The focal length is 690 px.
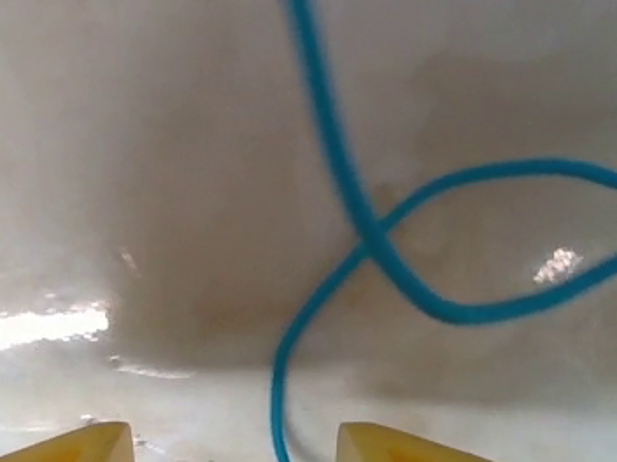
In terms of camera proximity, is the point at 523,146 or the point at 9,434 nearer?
the point at 523,146

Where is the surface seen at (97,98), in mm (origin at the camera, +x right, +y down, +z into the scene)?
(-29, -18, 91)

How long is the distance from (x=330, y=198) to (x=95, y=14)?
4.0cm

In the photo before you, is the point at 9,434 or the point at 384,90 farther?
the point at 9,434

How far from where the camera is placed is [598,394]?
10.6 cm

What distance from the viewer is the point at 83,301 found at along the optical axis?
103 mm

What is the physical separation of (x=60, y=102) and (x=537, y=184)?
0.065m

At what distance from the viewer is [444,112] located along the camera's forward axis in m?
0.091

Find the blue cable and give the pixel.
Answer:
(321, 98)

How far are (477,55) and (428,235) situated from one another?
0.082 feet

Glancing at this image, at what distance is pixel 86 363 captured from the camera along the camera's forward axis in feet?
0.350

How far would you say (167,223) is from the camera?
3.84 inches

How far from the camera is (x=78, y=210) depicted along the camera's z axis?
0.097m

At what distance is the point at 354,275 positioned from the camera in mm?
100

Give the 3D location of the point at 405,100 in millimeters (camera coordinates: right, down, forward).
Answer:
(12, -17, 90)

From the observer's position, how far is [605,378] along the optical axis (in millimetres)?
105

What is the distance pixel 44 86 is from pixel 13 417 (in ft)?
0.185
